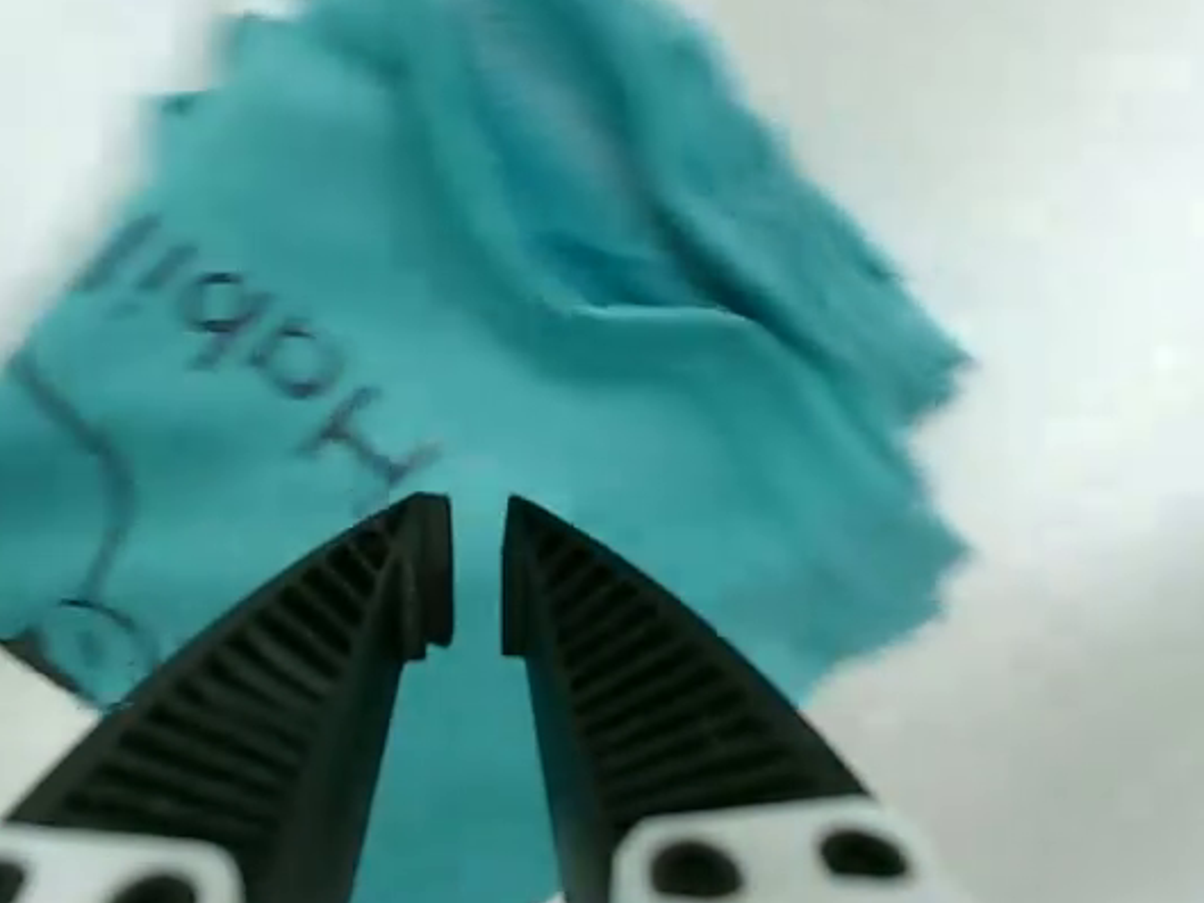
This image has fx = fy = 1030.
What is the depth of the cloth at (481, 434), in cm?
20.2
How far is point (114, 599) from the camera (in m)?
0.210
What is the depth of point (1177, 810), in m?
0.225
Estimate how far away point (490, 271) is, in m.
0.186
